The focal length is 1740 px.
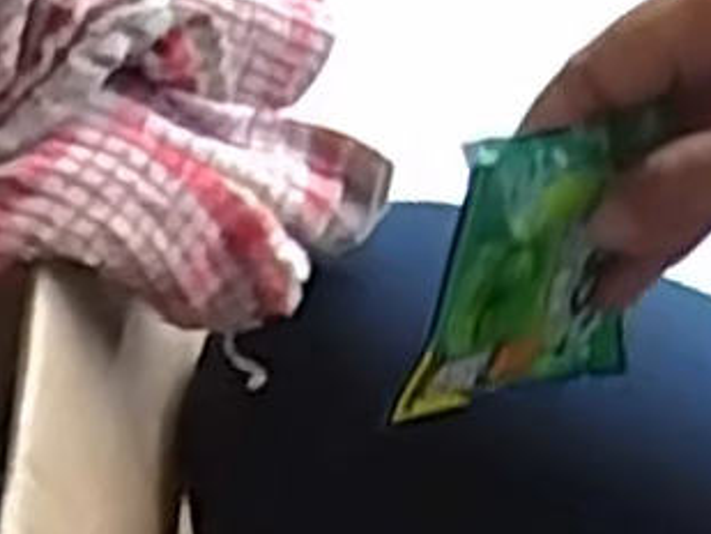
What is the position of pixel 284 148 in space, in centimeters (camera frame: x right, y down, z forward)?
(-2.0, -3.4, 49.9)

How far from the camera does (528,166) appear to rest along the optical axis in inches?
15.29

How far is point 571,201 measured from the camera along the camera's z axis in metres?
0.399

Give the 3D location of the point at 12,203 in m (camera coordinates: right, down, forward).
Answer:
(-0.083, -0.016, 0.438)

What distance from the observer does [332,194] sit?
0.499 meters

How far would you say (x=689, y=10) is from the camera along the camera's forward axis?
1.280ft

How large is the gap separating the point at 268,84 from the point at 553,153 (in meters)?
0.143

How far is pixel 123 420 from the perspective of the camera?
0.496 meters

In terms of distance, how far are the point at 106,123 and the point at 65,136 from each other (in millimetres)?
12

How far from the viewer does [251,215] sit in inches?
18.58

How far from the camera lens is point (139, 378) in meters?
0.516

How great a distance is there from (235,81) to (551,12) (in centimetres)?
107.5

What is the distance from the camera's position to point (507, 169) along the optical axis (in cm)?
38.4

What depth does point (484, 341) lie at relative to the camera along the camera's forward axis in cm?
40.4

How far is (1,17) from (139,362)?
113 millimetres

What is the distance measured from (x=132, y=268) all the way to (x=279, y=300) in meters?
0.049

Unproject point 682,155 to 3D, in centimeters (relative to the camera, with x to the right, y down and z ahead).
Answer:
(7.3, -2.5, 38.4)
